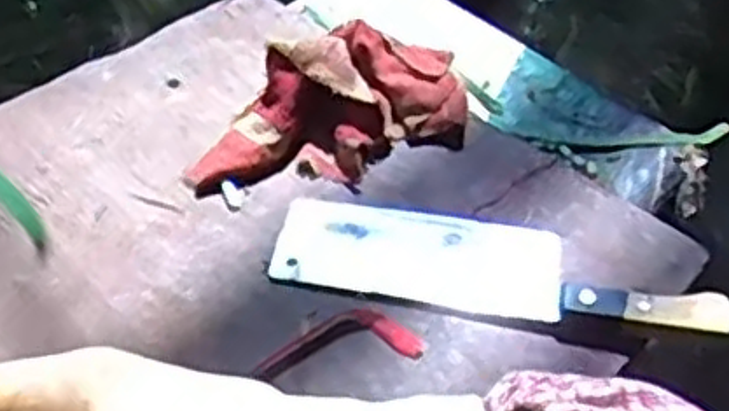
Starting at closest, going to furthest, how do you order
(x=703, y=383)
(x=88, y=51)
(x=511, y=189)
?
(x=511, y=189) < (x=88, y=51) < (x=703, y=383)

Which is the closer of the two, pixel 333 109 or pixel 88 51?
pixel 333 109

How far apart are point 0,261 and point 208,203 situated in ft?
0.440

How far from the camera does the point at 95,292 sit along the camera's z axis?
61.3 centimetres

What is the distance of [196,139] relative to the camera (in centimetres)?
69.8

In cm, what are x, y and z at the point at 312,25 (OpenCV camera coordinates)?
(-4.2, -14.5, 79.7)

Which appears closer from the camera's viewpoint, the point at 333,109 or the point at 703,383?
the point at 333,109

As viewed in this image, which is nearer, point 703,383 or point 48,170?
point 48,170

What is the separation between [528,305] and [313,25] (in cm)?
30.8

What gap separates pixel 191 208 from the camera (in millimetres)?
656

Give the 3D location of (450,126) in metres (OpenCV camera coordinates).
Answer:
(0.060, -0.055, 0.701)

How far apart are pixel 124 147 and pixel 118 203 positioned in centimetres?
5.2

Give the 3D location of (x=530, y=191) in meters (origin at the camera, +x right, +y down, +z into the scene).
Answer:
(0.109, -0.010, 0.668)

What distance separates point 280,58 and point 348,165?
0.287ft

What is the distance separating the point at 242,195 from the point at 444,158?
0.463ft

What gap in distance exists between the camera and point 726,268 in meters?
1.032

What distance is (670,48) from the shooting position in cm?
100.2

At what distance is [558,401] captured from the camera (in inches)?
12.32

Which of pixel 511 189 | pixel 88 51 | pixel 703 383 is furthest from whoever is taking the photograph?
pixel 703 383

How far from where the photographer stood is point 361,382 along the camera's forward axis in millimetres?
573

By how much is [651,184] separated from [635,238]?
0.072 meters

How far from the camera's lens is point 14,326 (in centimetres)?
59.6

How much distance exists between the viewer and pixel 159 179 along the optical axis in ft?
2.216
